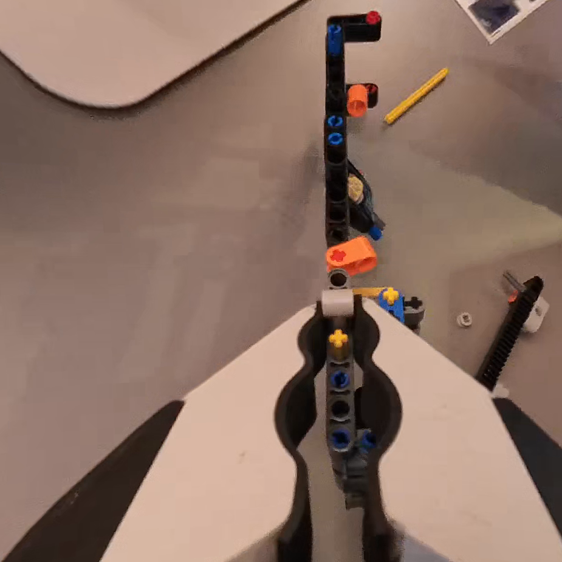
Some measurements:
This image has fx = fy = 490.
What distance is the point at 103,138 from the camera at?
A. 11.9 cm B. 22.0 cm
B.
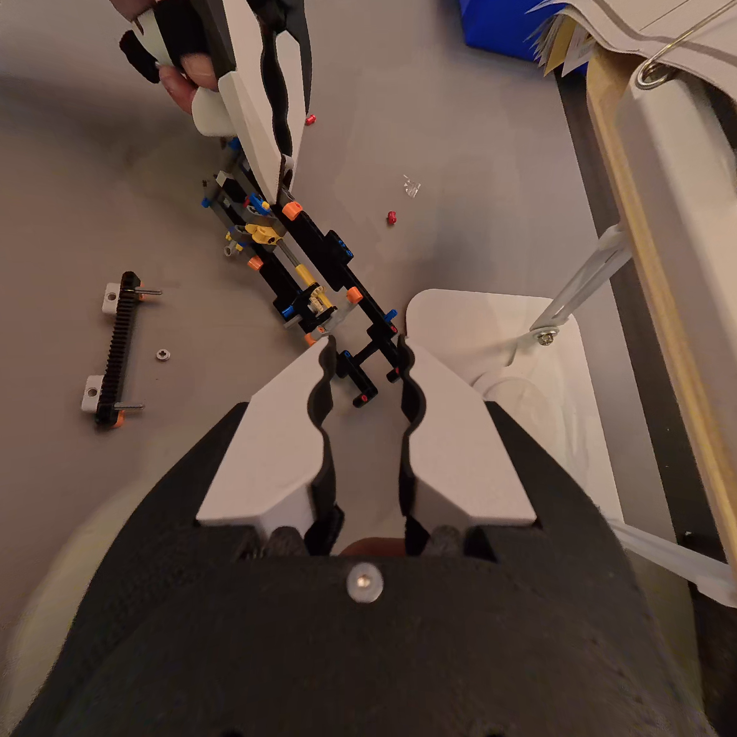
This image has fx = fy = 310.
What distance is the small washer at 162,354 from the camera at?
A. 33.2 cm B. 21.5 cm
B.
